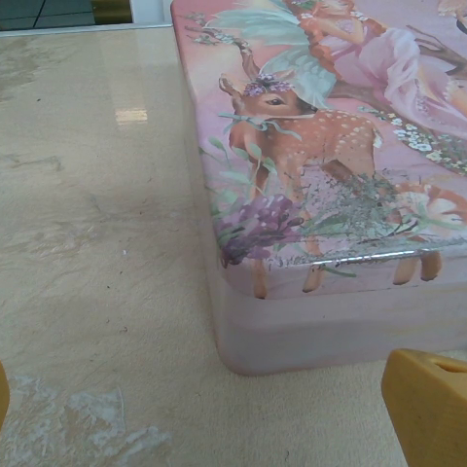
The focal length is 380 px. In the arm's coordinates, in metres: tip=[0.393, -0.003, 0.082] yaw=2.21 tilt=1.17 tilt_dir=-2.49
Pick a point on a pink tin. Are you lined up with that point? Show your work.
Pink tin: pixel (339, 146)
Going straight down, the gripper lands at: (198, 435)
Gap right in the picture ≈ 0.047 m
Gap up in the picture ≈ 0.062 m
Picture right, in the arm's axes = (cos(yaw), sin(yaw)) = (cos(2.21), sin(2.21)) = (-0.597, 0.803)
Picture up, in the arm's axes = (-sin(yaw), cos(yaw)) = (-0.803, -0.597)
Move = gap right · picture right + gap up · picture up = 0.047 · (-0.597, 0.803) + 0.062 · (-0.803, -0.597) = (-0.078, 0.001) m
Target = tip + move = (0.393, -0.003) + (-0.078, 0.001) = (0.315, -0.002) m
Distance to move = √((-0.078)² + 0.001²) = 0.078 m
Lined up (within 0.02 m)? 0.078 ≥ 0.02, so no
